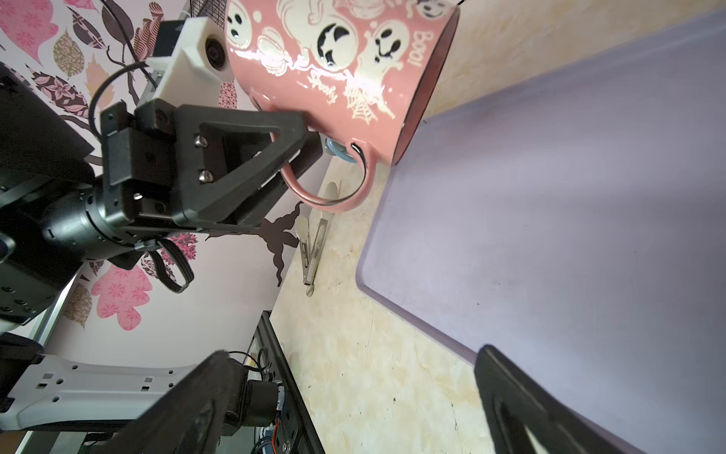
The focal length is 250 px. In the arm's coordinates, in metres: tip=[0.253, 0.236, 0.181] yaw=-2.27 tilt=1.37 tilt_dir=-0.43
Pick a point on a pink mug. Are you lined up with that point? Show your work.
Pink mug: at (341, 60)
Going straight down, the gripper lands at: (559, 418)
Error right in the image: about 0.044 m (as if seen from straight overhead; perspective puts the point's pixel left of the landing spot)
Error up in the image: about 0.120 m
Image right, in the arm's axes = (cos(yaw), sin(yaw)) = (cos(-2.27), sin(-2.27)) = (-0.644, -0.765)
Image up, in the arm's axes = (-sin(yaw), cos(yaw)) = (0.765, -0.644)
Move = error right * image right + error up * image up = 0.044 * (-0.644, -0.765) + 0.120 * (0.765, -0.644) = (0.063, -0.111) m
Target = tip + move = (0.253, 0.236) + (0.063, -0.111) = (0.316, 0.125) m
Distance to move = sqrt(0.063^2 + (-0.111)^2) = 0.128 m
Lined up (within 0.02 m)? 0.128 >= 0.02, so no
